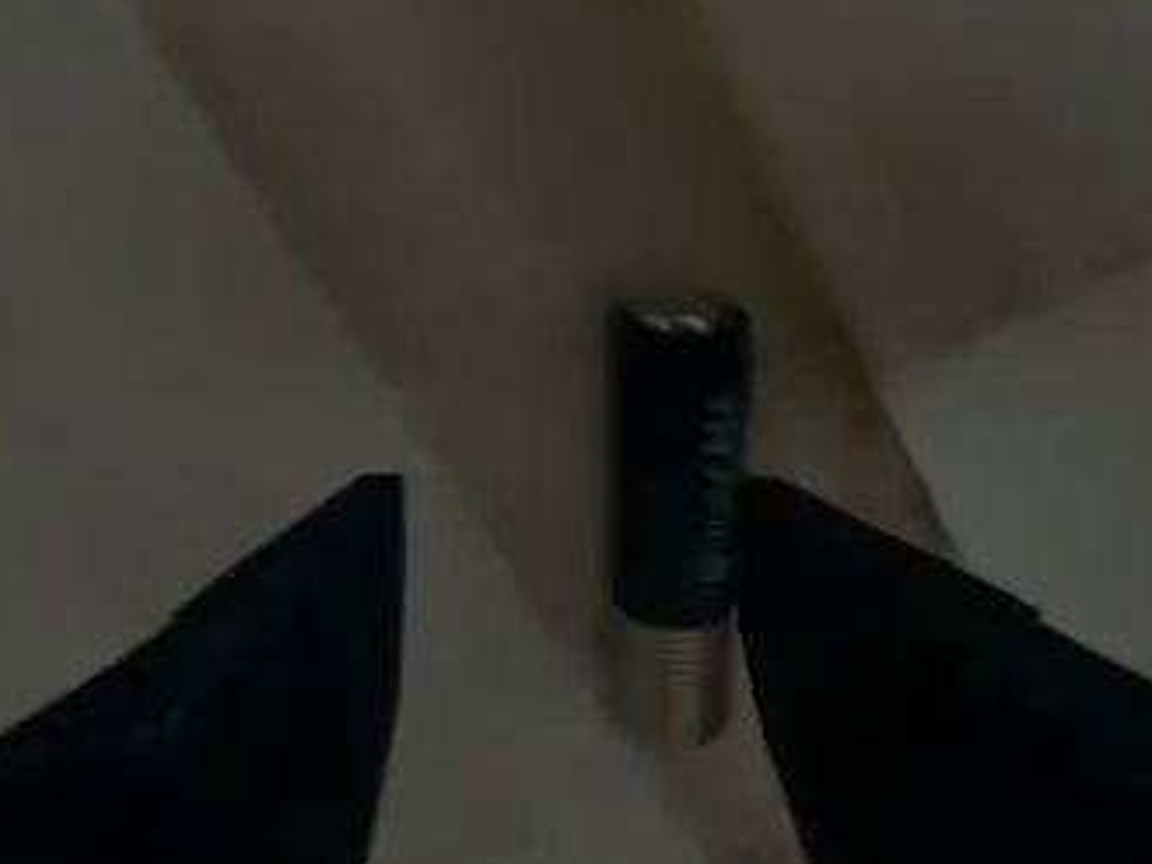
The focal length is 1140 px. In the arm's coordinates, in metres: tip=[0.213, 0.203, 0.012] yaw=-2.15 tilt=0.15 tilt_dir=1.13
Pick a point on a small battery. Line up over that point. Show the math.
Small battery: pixel (681, 344)
Where the gripper would land: (586, 440)
Gap right in the image: about 0.009 m
Gap up in the image: about 0.014 m
Image right, in the arm's axes = (cos(yaw), sin(yaw)) = (cos(-2.15), sin(-2.15)) = (-0.547, -0.837)
Image up, in the arm's axes = (-sin(yaw), cos(yaw)) = (0.837, -0.547)
Move = gap right * image right + gap up * image up = 0.009 * (-0.547, -0.837) + 0.014 * (0.837, -0.547) = (0.007, -0.015) m
Target = tip + move = (0.213, 0.203) + (0.007, -0.015) = (0.220, 0.188) m
Distance to move = sqrt(0.007^2 + (-0.015)^2) = 0.017 m
Already lined up (within 0.02 m)? 0.017 < 0.02, so yes
